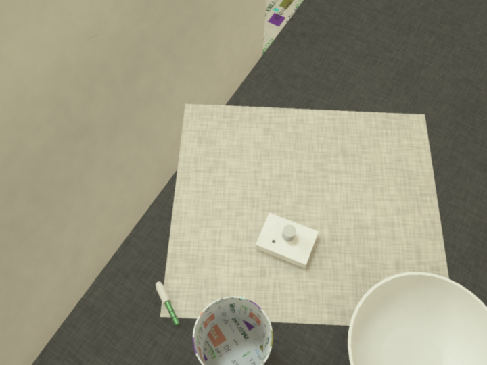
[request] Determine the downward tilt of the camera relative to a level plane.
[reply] 63 degrees
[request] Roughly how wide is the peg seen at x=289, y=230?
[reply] 0.016 metres
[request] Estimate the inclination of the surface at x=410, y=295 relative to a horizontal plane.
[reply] 53 degrees
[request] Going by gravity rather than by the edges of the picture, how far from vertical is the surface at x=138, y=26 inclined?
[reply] 0 degrees
